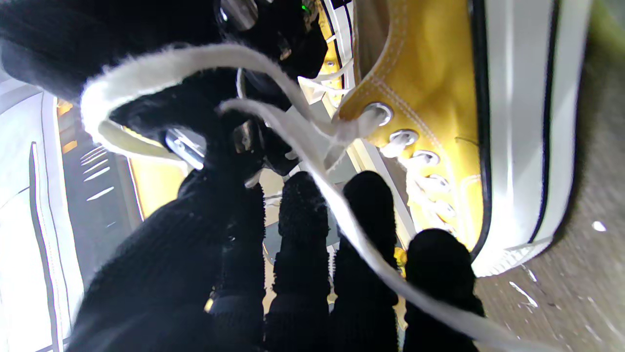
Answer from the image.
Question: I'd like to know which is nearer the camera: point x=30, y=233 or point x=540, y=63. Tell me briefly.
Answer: Point x=540, y=63 is closer.

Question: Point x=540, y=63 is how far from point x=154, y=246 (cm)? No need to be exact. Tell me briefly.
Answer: About 11 cm.

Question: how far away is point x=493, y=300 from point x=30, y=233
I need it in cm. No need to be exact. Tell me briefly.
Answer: Looks like 96 cm.

